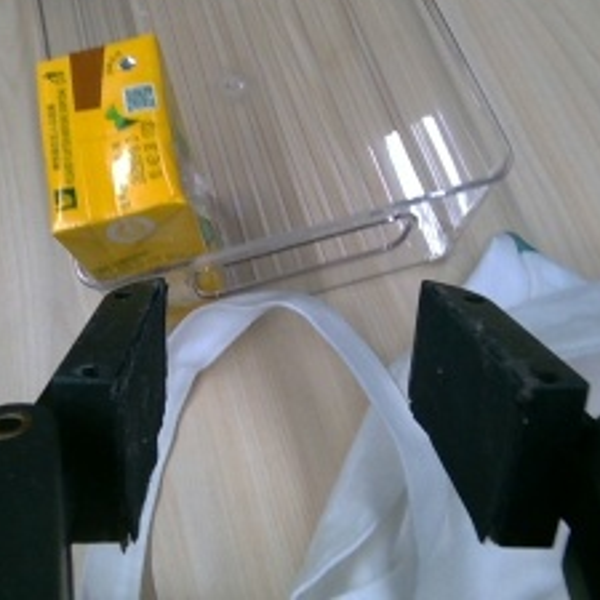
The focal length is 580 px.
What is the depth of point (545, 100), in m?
0.29
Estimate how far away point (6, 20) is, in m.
0.35
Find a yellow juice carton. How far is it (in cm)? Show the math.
Location: (124, 214)
Edges: (45, 177), (172, 147)
Size in pixels = √((172 - 45)² + (177 - 147)²) = 130 px
True size ≈ 3.9 cm
Depth = focal length · true size / size in pixels = 580 · 3.9 / 130 = 17.4 cm
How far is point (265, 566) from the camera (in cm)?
23.1
